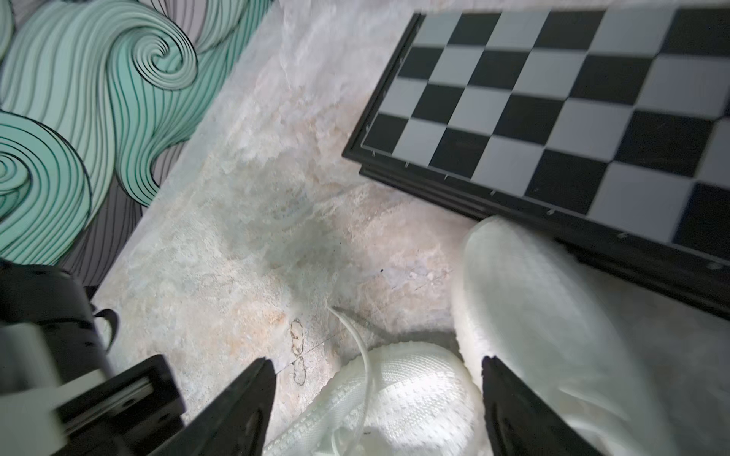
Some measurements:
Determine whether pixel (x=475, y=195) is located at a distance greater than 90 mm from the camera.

yes

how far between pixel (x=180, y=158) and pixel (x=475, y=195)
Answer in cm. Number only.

60.2

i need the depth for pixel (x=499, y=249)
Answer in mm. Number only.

162

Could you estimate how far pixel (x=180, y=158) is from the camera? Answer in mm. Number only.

536

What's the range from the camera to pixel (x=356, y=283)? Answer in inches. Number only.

10.2

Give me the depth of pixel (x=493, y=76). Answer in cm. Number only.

20.4

